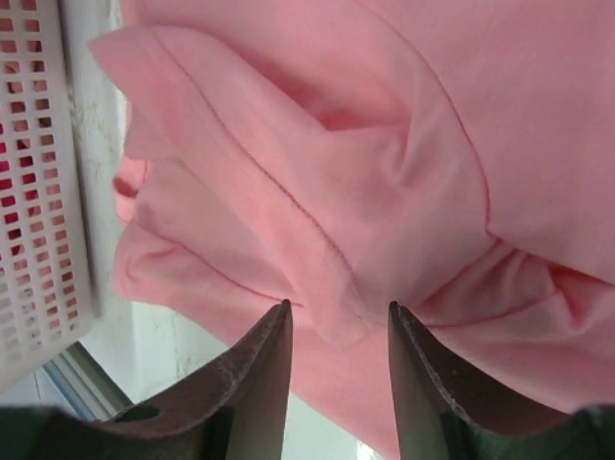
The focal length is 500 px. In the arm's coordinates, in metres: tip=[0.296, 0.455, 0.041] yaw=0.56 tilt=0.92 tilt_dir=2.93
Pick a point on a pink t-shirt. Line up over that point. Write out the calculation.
Pink t-shirt: pixel (552, 106)
Spot straight below the gripper: (365, 304)
Gap right in the image ≈ 0.051 m
Gap up in the image ≈ 0.060 m
Image right, in the arm's axes = (cos(yaw), sin(yaw)) = (cos(0.56), sin(0.56)) = (0.847, 0.531)
Image up, in the arm's axes = (-sin(yaw), cos(yaw)) = (-0.531, 0.847)
Move = gap right · image right + gap up · image up = 0.051 · (0.847, 0.531) + 0.060 · (-0.531, 0.847) = (0.011, 0.078) m
Goal = tip + move = (0.296, 0.455) + (0.011, 0.078) = (0.307, 0.533) m
Distance to move = √(0.011² + 0.078²) = 0.079 m
Lined up to begin with (within 0.02 m)? 0.079 ≥ 0.02, so no
